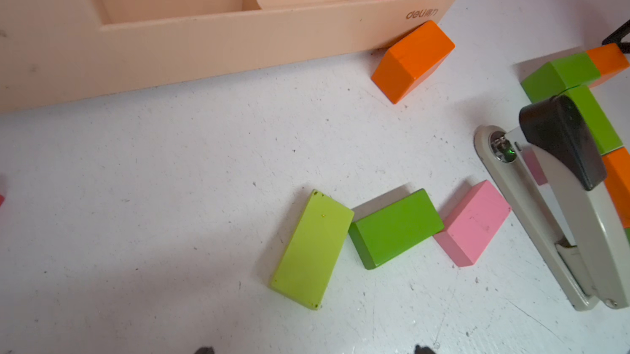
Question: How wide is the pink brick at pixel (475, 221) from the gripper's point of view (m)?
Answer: 0.031 metres

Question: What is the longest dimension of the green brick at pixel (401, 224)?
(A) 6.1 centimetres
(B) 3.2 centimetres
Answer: (A)

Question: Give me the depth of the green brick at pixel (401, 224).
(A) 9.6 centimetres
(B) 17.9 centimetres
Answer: (B)

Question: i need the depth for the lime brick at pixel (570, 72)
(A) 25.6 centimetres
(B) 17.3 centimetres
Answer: (A)

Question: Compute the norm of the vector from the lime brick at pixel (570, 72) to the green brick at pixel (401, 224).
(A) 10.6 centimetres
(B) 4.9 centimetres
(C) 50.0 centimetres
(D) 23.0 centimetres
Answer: (D)

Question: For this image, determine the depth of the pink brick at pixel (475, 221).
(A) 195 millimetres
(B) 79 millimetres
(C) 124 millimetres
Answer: (A)

